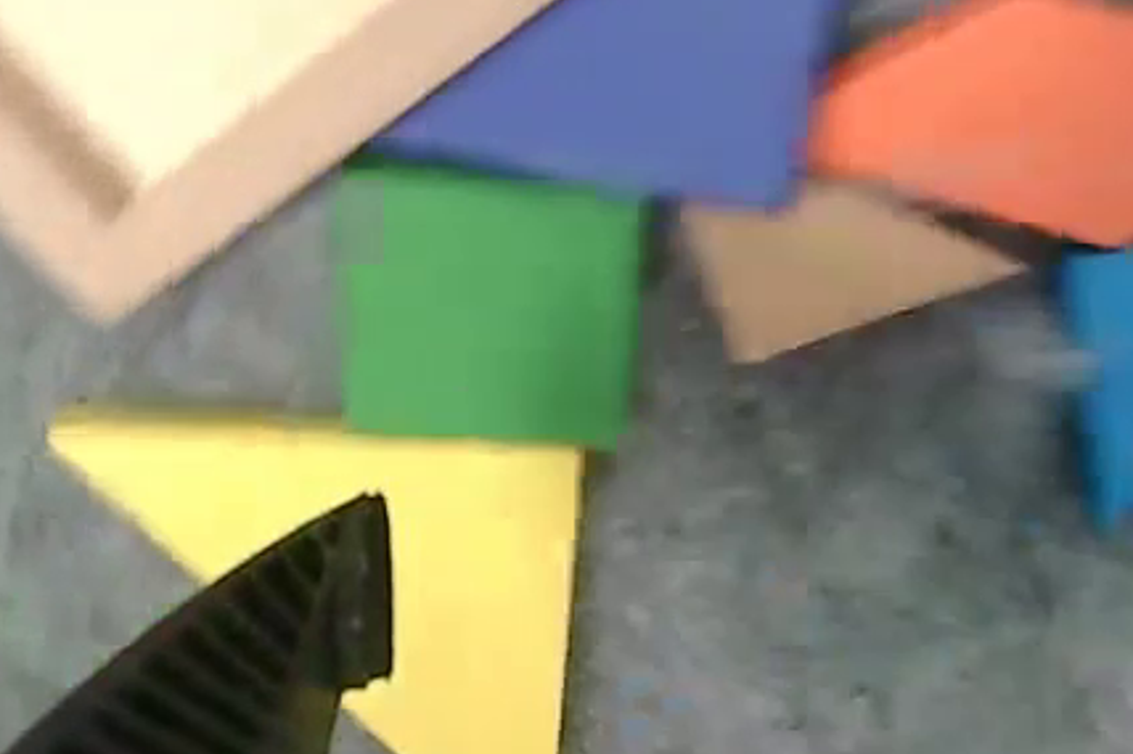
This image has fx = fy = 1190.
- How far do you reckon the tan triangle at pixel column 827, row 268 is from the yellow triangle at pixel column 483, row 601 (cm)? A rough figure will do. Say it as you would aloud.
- seven centimetres
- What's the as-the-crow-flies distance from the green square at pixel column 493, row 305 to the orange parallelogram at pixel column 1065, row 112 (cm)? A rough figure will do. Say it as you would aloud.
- seven centimetres
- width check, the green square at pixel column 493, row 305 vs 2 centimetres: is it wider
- yep
